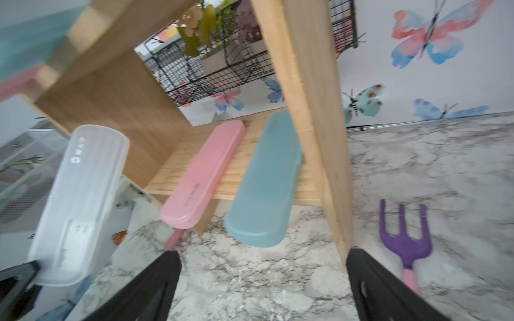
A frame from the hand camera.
<question>My fingers vs the purple fork located at column 406, row 239: how far apart, left to right?</question>
<answer>right 25.3 cm</answer>
<question>Along the gripper's axis, how far is the purple fork located at column 406, row 239 ahead of the jaws?</question>
<answer>16.3 cm</answer>
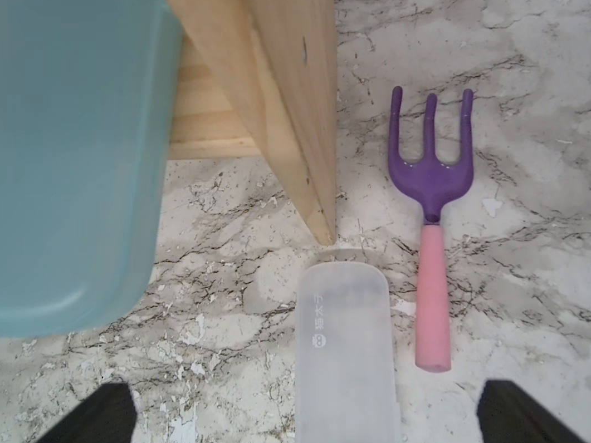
<question>My fingers vs the purple garden fork located at column 431, row 163: how far apart, left to right?</question>
<answer>right 11.1 cm</answer>
<question>Along the gripper's axis, how far is the frosted white case located at column 345, row 382 ahead of the jaws?</question>
<answer>12.9 cm</answer>
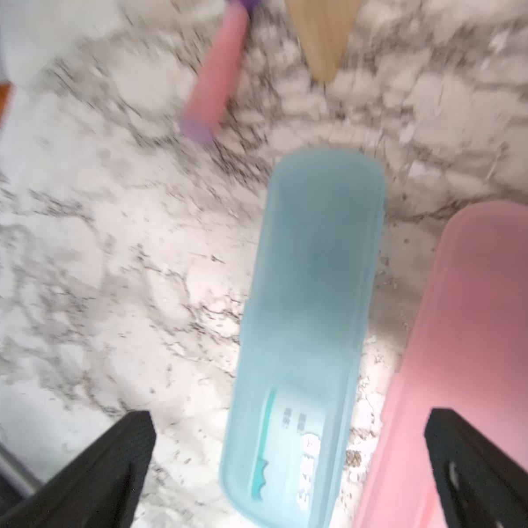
<question>My fingers vs the end teal case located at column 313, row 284: how far apart, left to right?</question>
<answer>right 1.6 cm</answer>
<question>Along the gripper's axis, how far is the end teal case ahead of the jaws?</question>
<answer>10.8 cm</answer>
